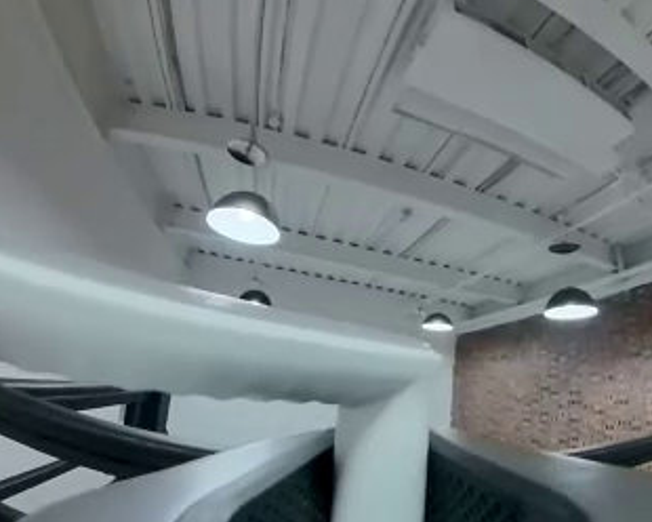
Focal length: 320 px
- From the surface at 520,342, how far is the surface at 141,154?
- roughly 19.4 ft
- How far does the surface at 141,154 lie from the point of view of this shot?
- roughly 10.1 ft
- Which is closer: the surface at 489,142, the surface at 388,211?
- the surface at 489,142
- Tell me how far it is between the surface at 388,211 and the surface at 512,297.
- roughly 10.1 ft
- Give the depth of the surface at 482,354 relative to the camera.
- roughly 18.3 ft
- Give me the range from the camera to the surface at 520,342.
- roughly 15.2 ft
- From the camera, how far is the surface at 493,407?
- roughly 15.9 ft
